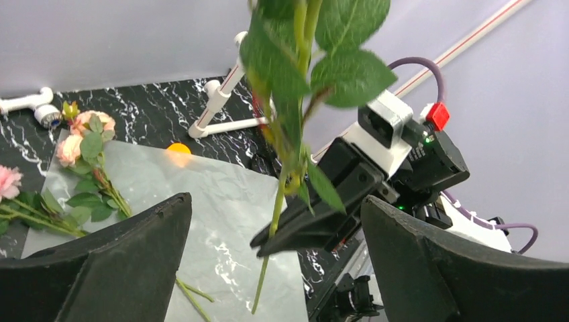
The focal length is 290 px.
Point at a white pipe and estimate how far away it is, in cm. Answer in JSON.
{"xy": [496, 19], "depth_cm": 61.8}
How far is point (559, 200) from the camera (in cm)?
63.3
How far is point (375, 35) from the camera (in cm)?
79.6
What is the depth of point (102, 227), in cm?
52.8
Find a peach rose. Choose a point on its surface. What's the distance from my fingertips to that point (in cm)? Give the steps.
Where the fingertips would meet: pixel (274, 198), depth ~ 14.9 cm
Peach rose: pixel (68, 154), depth ~ 51.2 cm
Ahead = object depth - fingertip depth = 51.2 - 14.9 = 36.3 cm
Right of the fingertips ~ -37.5 cm
Down from the fingertips ~ -3.4 cm
Distance = sqrt(ahead**2 + right**2 + down**2) = sqrt(36.3**2 + (-37.5)**2 + (-3.4)**2) = 52.3 cm
